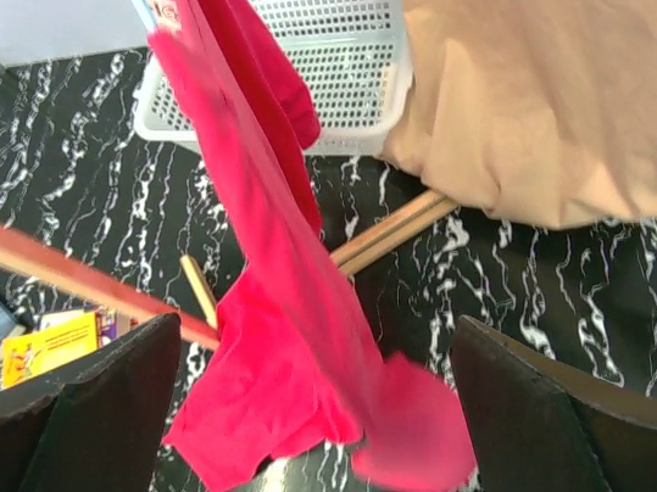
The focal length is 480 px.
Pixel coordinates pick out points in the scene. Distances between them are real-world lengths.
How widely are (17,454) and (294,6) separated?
2.341ft

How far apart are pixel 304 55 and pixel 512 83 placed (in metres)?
0.371

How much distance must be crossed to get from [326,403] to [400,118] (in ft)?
1.044

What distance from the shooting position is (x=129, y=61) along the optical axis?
82.1 cm

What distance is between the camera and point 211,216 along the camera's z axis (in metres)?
0.656

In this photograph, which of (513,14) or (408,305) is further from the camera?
(408,305)

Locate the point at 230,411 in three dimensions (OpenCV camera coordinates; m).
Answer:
(-0.106, 0.179, 0.506)

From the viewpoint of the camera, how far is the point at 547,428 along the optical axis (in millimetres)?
86

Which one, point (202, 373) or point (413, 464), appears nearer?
point (413, 464)

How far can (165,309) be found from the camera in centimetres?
42.5

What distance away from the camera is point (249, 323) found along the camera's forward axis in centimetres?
51.0

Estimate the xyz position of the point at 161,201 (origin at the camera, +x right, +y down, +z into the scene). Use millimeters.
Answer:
(-243, -64, 688)

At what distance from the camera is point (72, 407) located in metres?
0.083

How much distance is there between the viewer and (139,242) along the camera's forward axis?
2.201 ft

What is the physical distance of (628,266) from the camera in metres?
0.496

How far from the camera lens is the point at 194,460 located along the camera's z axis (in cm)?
50.2

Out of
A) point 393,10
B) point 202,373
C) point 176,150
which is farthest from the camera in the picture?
point 176,150

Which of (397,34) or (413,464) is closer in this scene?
(413,464)

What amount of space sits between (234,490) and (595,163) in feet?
1.603

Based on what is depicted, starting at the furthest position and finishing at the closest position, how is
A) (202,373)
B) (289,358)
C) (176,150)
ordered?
(176,150) → (202,373) → (289,358)

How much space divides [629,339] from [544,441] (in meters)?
0.465

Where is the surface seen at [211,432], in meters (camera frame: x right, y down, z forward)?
(-0.125, 0.200, 0.499)

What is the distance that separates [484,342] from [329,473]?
0.436 metres
